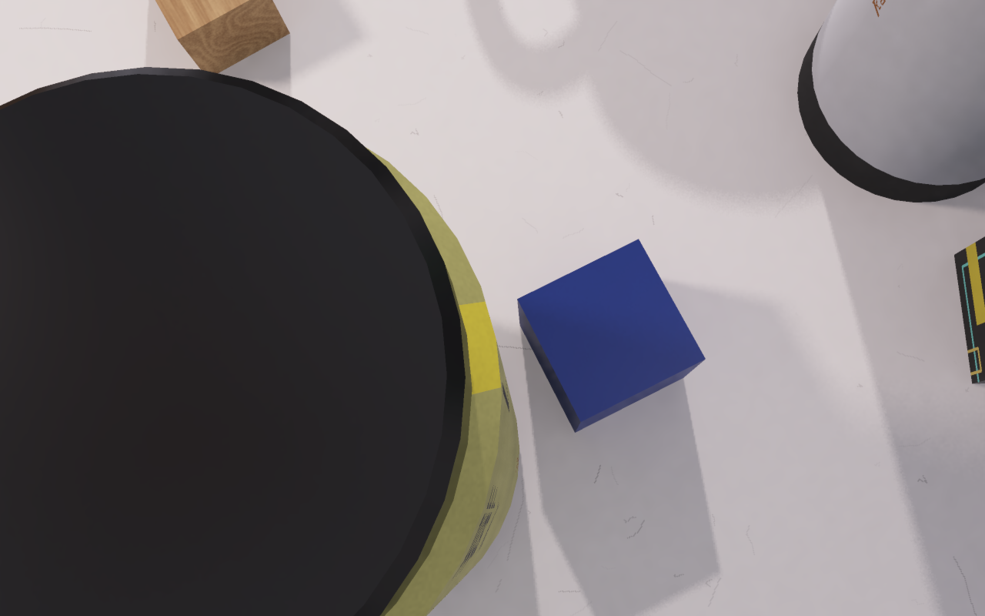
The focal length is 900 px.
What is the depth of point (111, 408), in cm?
10.5
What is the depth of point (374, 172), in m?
0.11
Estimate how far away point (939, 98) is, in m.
0.21
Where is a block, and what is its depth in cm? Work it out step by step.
Position in the image: (608, 335)
Endpoints: (576, 270), (641, 398)
Size in the image = √((641 − 576)² + (398 − 270)²) = 144 px
Real size ≈ 3.6 cm
Depth = focal length × real size / size in the image = 900 × 3.6 / 144 = 22.5 cm
